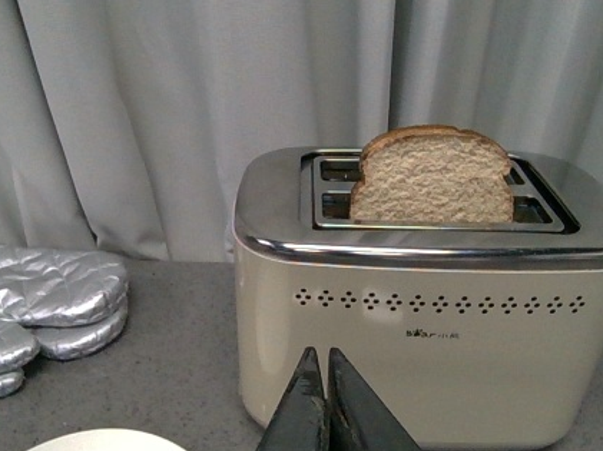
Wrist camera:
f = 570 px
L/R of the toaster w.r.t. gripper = right
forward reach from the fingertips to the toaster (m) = 0.193
